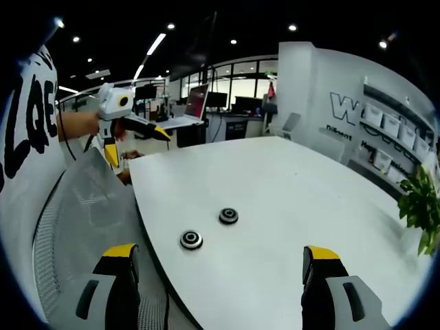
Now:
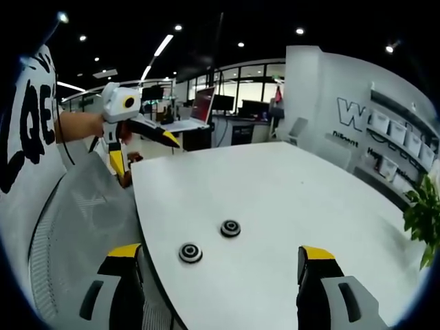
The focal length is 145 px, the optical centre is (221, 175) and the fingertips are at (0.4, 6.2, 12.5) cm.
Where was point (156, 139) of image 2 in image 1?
[149, 135]
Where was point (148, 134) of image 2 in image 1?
[141, 130]
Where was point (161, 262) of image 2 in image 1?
[162, 250]
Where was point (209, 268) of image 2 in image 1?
[209, 255]
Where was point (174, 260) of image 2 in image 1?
[175, 247]
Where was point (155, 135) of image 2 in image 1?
[148, 131]
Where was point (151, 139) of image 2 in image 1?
[144, 135]
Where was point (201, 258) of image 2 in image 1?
[201, 245]
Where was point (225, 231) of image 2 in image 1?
[224, 218]
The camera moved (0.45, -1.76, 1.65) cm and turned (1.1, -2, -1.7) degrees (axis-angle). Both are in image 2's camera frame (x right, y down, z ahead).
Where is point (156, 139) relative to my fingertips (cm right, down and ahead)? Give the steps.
Match in image 1: (149, 135)
Lens distortion: too large to triangulate
Depth by eye: about 27.2 cm
Right of the camera: about -13.3 cm
Down from the camera: about -7.6 cm
From the fingertips = (right, down, depth) - fingertips = (-13.3, -7.6, 27.2) - (0.4, 6.2, 12.5) = (-13.7, -13.8, 14.7) cm
Between the fingers? no
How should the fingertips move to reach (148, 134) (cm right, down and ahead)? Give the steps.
Match in image 1: (141, 130)
Lens distortion: too large to triangulate
Depth by eye: about 26.6 cm
Right of the camera: about -15.1 cm
Down from the camera: about -8.6 cm
From the fingertips = (right, down, depth) - fingertips = (-15.1, -8.6, 26.6) - (0.4, 6.2, 12.5) = (-15.5, -14.8, 14.1) cm
Between the fingers? no
